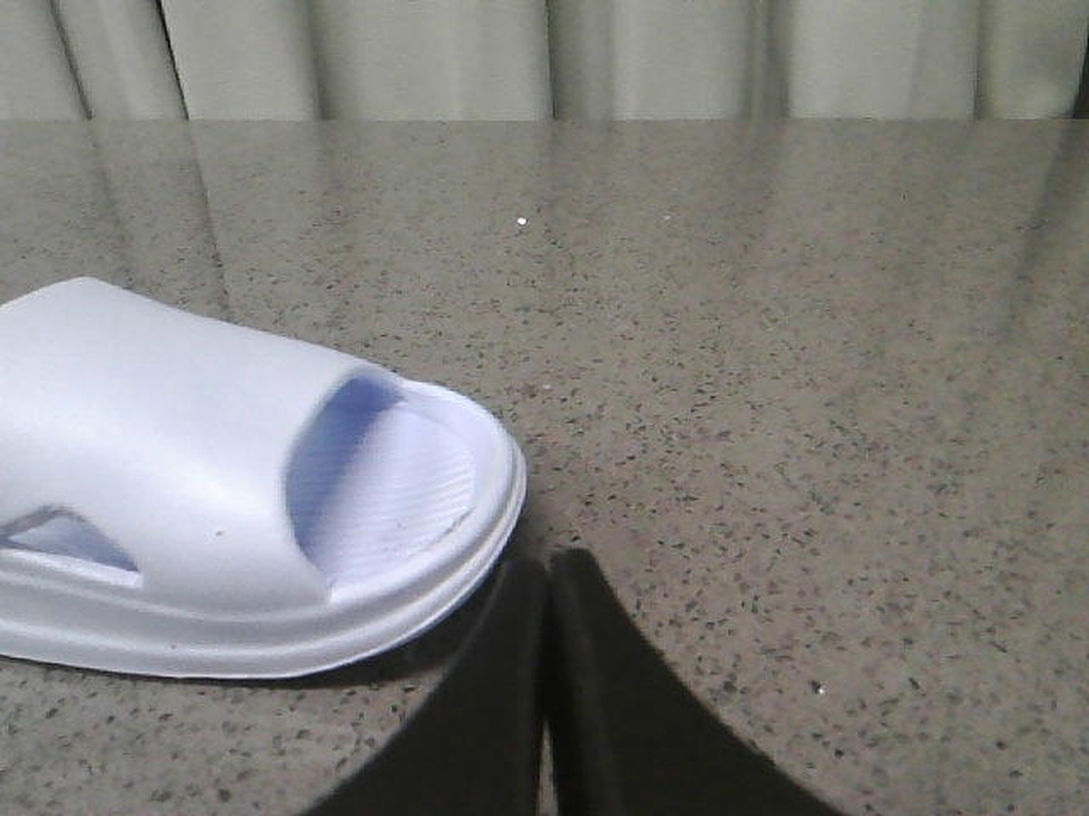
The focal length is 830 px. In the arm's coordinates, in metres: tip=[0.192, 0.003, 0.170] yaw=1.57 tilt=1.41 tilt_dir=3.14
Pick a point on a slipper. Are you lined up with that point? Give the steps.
Slipper: pixel (220, 492)
Where the gripper would land, going straight down: below the picture
Offset right in the picture ≈ -0.067 m
Offset up in the picture ≈ 0.053 m
Picture right, in the arm's axes = (cos(yaw), sin(yaw)) = (cos(1.57), sin(1.57)) = (0.001, 1.000)
Picture up, in the arm's axes = (-sin(yaw), cos(yaw)) = (-1.000, 0.001)
Move = offset right × picture right + offset up × picture up = -0.067 × (0.001, 1.000) + 0.053 × (-1.000, 0.001) = (-0.053, -0.067) m
Goal = tip + move = (0.192, 0.003) + (-0.053, -0.067) = (0.139, -0.064) m
Length of the move = √((-0.053)² + (-0.067)²) = 0.085 m
Lined up (within 0.02 m)? 0.085 ≥ 0.02, so no
